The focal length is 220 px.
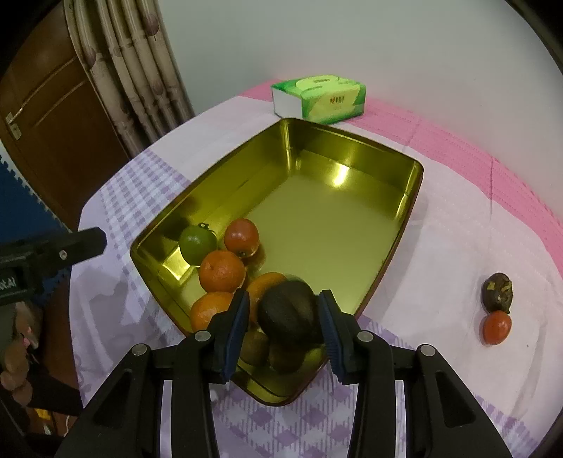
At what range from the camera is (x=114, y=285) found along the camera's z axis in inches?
7.60

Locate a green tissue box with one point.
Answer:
(318, 98)

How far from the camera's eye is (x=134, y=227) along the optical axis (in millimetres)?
237

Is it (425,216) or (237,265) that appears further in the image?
(425,216)

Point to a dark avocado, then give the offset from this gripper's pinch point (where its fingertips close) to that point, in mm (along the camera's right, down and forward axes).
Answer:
[289, 315], offset (2, 0, -30)

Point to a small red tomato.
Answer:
(496, 327)

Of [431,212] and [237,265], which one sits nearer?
[237,265]

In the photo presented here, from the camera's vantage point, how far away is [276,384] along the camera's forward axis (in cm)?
13.1

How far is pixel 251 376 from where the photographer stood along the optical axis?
13.5cm

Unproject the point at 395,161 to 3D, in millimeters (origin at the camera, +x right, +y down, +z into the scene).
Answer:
(117, -80, 193)

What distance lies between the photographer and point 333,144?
23.3 centimetres

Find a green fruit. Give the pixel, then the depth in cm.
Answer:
(197, 244), 17.2 cm

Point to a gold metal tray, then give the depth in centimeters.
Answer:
[352,148], 22.0 centimeters

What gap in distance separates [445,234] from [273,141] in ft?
0.737

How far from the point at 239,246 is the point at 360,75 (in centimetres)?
44.5

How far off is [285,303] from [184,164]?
286 millimetres

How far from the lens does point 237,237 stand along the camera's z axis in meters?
0.174

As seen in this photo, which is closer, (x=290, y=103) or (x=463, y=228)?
(x=463, y=228)

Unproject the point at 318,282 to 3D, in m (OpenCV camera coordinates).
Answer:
(0.030, 0.036, 0.173)

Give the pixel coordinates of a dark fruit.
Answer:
(497, 287)

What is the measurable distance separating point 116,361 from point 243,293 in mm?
179

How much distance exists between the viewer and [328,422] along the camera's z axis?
111 mm

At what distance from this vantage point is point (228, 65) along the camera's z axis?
1.844 ft
